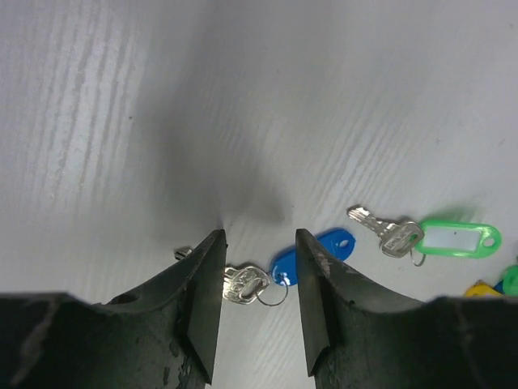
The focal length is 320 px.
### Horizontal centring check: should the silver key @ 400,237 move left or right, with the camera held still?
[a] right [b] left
[b]

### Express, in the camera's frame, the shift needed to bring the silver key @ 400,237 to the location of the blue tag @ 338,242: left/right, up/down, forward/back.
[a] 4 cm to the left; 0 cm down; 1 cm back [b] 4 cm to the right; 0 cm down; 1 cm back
[a]

